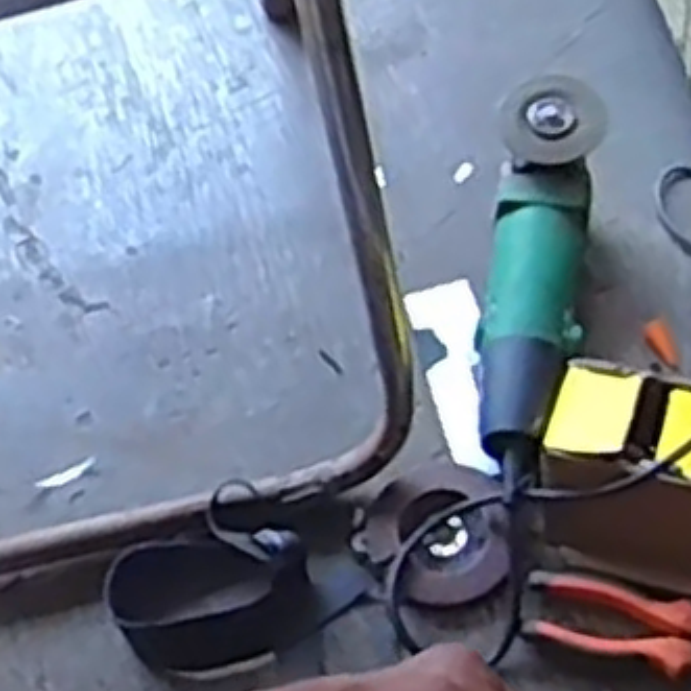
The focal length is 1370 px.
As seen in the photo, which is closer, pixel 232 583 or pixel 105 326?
pixel 232 583

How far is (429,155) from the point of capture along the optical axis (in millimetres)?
1034

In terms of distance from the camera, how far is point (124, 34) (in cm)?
112.3

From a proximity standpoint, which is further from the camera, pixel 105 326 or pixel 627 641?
pixel 105 326

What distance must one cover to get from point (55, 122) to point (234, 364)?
27.0 cm

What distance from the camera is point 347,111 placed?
2.329 feet

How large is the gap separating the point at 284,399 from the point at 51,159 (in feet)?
0.936

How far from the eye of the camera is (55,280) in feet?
3.316

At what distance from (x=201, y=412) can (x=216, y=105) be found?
0.885ft

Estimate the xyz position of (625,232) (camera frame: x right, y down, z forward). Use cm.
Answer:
(20.1, -8.0, 98.3)

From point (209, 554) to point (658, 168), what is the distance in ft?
1.438

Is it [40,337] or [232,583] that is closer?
[232,583]

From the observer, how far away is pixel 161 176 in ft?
3.444

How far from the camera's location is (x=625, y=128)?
101.7cm

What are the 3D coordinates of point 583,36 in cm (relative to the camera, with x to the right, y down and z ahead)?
(18.7, -24.1, 108.8)

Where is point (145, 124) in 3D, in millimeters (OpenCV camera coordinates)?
(-153, -168, 1077)

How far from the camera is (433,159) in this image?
3.390 feet

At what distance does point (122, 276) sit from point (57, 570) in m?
0.234

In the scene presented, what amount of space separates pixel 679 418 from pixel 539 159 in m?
0.205

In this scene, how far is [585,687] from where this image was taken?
2.662 feet

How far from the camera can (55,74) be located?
111.1 centimetres
